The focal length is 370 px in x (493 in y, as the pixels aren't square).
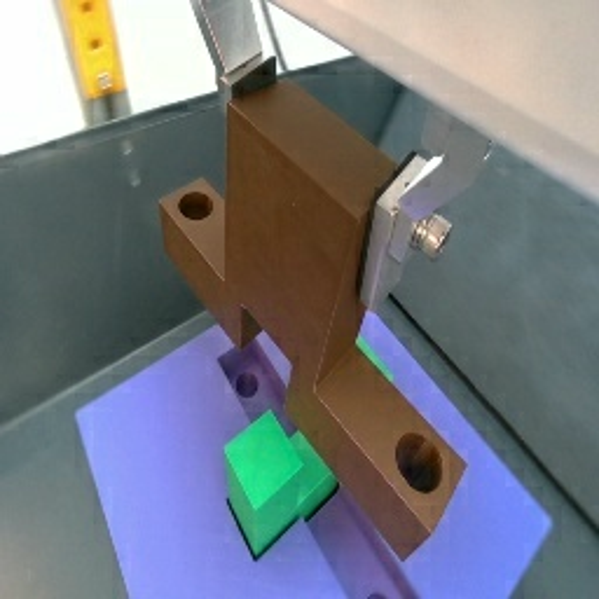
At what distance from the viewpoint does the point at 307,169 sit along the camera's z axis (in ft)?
0.374

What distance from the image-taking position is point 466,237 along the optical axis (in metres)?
0.364

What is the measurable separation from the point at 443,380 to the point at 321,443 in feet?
0.766

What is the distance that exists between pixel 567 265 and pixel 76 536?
1.387 feet

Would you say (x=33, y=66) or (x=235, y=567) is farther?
(x=33, y=66)

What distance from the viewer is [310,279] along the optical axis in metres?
0.131

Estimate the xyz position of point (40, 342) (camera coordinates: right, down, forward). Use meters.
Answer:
(-0.203, 0.026, 0.291)

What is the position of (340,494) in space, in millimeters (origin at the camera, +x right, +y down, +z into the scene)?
(33, 102, 254)

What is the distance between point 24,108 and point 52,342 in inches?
5.41

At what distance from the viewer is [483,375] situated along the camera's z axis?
1.119 ft

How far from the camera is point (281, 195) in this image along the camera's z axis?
0.125m

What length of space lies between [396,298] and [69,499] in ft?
1.077

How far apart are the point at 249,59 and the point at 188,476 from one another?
18.8 centimetres

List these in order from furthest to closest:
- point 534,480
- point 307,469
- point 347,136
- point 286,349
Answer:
point 534,480 > point 307,469 > point 286,349 > point 347,136

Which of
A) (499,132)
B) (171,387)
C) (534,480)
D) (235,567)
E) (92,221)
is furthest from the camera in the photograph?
(534,480)

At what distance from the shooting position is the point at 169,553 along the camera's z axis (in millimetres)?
209

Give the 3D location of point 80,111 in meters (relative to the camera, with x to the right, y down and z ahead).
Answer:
(-0.169, -0.112, 0.287)

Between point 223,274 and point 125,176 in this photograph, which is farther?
point 125,176

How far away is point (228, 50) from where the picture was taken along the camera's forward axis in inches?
4.98

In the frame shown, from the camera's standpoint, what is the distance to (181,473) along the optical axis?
23.3 cm

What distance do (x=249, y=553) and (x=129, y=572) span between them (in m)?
0.066

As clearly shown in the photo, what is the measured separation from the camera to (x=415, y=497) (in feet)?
0.444

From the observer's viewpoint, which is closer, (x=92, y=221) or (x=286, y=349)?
(x=286, y=349)
